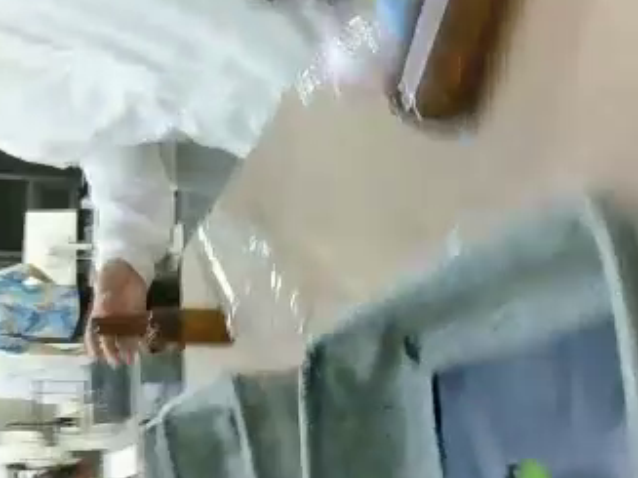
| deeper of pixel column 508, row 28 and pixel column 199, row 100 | pixel column 199, row 100 |
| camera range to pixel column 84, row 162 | 96.2 cm |
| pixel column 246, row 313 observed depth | 87.3 cm |
